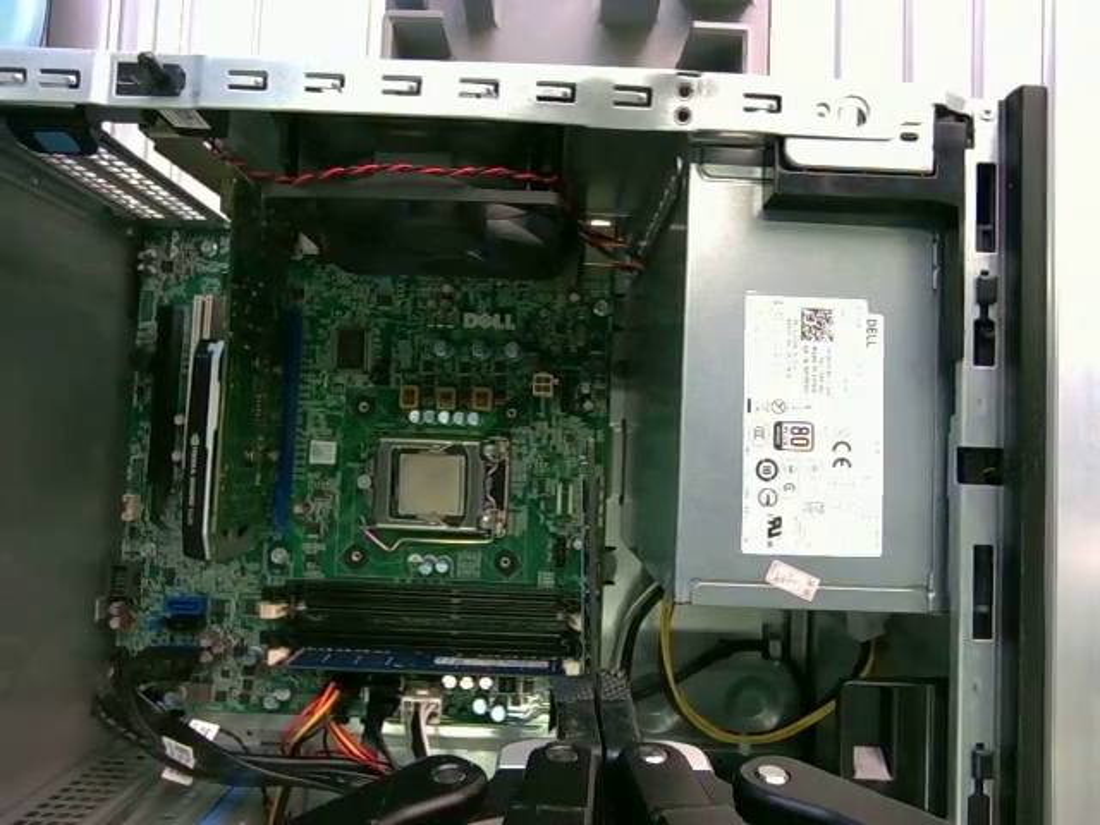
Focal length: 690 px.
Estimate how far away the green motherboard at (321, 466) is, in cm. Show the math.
Physical size ≈ 24.1 cm
Edge pixels: (130, 447), (604, 495)
Size in pixels = √((604 − 130)² + (495 − 447)²) = 476 px
Distance = focal length × physical size ÷ size in pixels = 690 × 24.1 ÷ 476 = 34.9 cm
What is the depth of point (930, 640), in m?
0.22
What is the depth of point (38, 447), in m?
0.29
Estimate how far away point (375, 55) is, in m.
0.38
